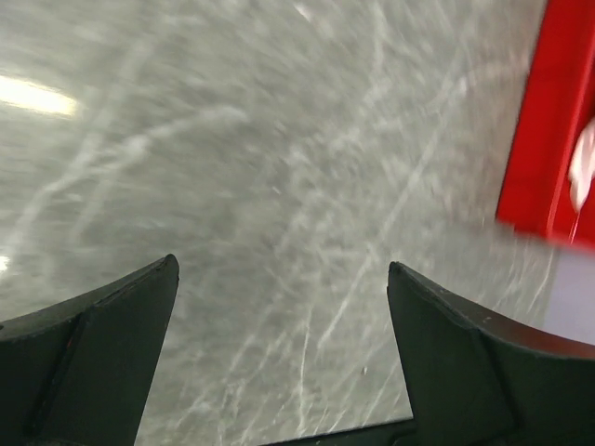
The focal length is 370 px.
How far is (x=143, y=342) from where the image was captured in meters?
0.117

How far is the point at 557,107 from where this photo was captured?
0.459 metres

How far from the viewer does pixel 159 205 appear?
281mm

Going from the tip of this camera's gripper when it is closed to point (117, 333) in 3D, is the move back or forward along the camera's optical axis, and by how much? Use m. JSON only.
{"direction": "back", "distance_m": 0.049}

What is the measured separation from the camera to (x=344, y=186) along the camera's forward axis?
1.215ft

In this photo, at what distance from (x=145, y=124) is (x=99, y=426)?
22.4cm

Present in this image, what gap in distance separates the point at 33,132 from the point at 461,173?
17.62 inches

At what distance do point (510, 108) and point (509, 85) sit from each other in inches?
1.22

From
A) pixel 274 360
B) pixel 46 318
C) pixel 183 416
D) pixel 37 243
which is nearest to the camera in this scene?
pixel 46 318

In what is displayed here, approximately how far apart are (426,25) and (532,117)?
0.704 feet

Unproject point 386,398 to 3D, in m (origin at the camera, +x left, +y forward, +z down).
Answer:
(-0.114, 0.455, 0.218)

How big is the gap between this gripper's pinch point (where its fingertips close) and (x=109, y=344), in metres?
0.070

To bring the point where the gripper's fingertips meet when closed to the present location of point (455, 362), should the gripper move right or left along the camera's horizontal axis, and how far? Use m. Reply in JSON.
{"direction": "right", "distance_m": 0.044}

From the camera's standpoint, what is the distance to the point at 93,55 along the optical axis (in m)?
0.244

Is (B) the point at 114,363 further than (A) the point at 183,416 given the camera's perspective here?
No

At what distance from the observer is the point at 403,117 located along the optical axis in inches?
15.67

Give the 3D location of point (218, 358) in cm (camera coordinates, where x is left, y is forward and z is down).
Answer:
(7.0, 32.7, 12.0)

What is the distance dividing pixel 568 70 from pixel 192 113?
1.544ft

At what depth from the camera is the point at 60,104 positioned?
23.9cm

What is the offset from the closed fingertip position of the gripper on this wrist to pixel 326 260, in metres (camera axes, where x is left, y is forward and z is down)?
(-0.037, 0.224, 0.018)

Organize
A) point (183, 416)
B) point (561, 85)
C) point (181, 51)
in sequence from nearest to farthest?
point (181, 51)
point (183, 416)
point (561, 85)

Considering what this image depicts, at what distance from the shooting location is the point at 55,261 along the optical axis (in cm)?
25.1

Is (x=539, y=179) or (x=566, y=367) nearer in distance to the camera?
(x=566, y=367)

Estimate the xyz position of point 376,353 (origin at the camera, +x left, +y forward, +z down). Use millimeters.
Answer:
(-95, 433, 153)

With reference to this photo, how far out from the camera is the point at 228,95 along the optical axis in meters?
0.295

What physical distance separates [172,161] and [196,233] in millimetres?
61

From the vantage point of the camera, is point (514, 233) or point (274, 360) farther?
point (514, 233)
